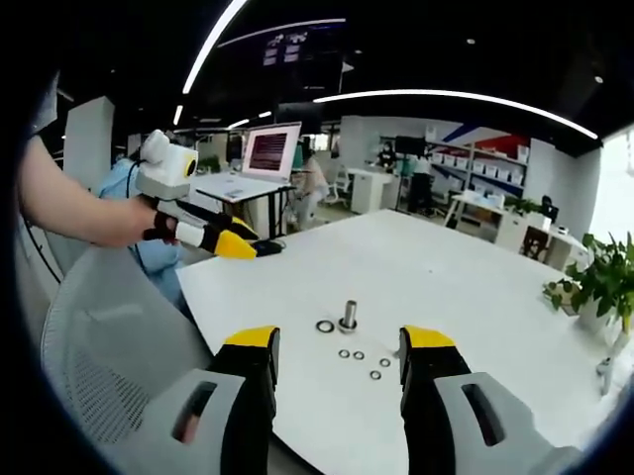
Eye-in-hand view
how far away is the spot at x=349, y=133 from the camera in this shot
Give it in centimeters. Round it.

Estimated at 608 centimeters.

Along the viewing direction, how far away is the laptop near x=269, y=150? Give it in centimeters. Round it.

The depth is 78 centimeters.

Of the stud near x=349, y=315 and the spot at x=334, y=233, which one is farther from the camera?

That would be the spot at x=334, y=233.

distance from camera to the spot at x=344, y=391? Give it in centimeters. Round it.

About 24 centimeters.

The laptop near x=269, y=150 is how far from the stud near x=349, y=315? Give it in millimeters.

Roughly 716 millimeters in a straight line.

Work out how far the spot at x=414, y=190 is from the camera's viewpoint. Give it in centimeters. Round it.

I'd say 419 centimeters.

